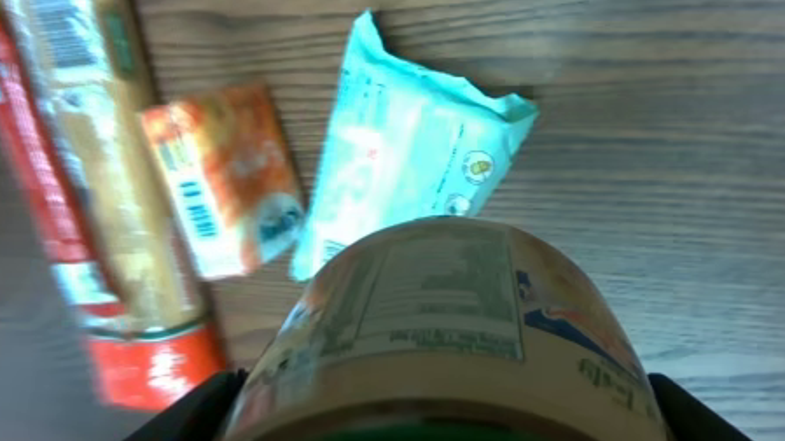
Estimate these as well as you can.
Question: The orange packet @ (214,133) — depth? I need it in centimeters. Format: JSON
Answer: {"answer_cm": 22.3}

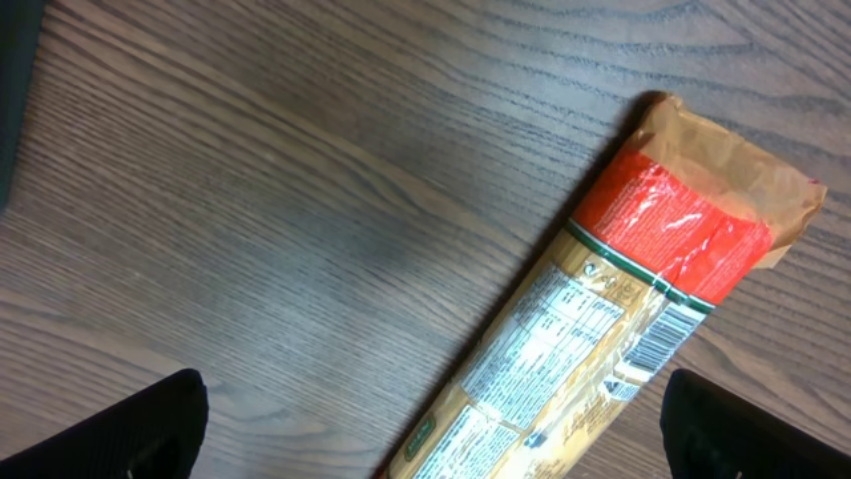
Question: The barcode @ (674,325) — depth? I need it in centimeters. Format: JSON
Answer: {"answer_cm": 20.1}

